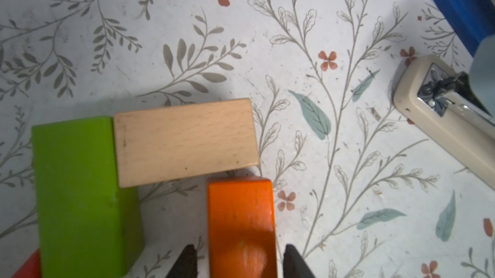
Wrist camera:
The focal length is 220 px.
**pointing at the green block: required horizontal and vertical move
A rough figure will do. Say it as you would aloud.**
Left by six centimetres, then up by two centimetres.

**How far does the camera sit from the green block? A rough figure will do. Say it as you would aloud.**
Nine centimetres.

